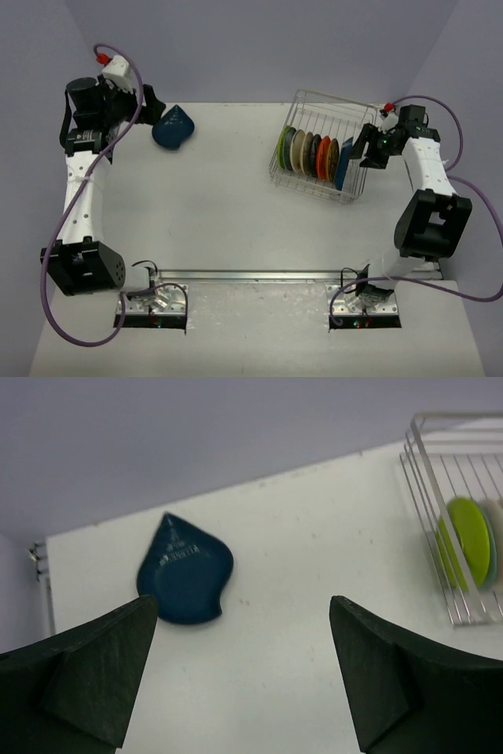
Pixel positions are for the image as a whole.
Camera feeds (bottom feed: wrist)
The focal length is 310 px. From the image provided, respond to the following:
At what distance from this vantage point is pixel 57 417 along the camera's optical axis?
1.263 feet

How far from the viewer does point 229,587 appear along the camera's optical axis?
1.725ft

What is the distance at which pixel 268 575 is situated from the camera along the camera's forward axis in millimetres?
537

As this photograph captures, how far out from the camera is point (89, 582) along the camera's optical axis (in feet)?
1.72

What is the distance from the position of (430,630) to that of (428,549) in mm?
158

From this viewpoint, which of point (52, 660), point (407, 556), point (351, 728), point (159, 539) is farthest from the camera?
point (407, 556)

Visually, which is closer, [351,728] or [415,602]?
[351,728]

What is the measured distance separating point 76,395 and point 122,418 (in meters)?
0.06

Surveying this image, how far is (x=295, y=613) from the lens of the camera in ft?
1.67

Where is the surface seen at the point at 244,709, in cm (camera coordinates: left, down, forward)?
(1.4, 20.4, 44.6)

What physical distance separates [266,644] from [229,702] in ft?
0.34

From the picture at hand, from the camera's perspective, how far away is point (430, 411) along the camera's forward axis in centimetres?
57.4

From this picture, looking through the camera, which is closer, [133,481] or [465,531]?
[465,531]

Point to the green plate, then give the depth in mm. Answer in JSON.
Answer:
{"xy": [464, 538], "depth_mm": 441}

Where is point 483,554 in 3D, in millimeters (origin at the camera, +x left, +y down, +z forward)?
(-314, -20, 415)

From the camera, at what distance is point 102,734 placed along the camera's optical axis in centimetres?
9.9

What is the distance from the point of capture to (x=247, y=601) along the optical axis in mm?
516

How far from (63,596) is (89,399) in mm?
313
